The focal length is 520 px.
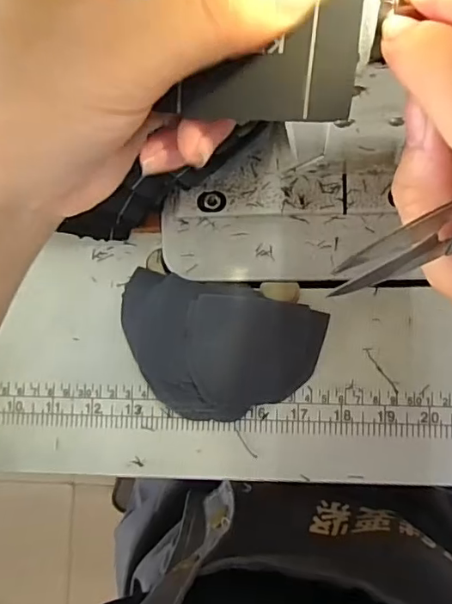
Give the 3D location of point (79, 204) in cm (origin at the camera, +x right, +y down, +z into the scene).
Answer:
(-4.4, -3.0, 16.5)

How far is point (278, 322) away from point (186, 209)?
0.288 ft

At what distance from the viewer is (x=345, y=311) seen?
0.996 ft

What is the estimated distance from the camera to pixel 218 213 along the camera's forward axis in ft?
1.02

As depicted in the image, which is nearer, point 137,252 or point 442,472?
point 442,472

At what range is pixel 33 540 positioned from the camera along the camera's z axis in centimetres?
100.9

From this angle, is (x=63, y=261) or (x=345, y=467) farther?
(x=63, y=261)

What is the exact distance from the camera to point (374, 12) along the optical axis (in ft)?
0.42

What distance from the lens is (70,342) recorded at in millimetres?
336

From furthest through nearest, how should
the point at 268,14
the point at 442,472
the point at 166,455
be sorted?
the point at 166,455, the point at 442,472, the point at 268,14

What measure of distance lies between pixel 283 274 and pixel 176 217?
0.07 metres

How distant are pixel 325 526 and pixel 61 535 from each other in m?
0.85

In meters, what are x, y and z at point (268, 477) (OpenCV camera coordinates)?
(0.026, 0.105, 0.302)

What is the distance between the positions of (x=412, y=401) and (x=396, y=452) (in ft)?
0.10

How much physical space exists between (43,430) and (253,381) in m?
0.13

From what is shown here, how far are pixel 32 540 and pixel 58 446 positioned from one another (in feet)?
2.66

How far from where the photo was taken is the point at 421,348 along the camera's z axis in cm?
29.3

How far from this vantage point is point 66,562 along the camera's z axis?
3.376ft

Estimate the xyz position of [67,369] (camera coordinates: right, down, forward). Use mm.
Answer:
(-98, 43, 334)

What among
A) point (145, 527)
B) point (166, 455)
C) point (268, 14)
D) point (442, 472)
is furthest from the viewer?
point (145, 527)

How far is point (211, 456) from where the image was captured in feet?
1.02

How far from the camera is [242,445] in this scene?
308mm

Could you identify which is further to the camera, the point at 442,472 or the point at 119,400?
the point at 119,400
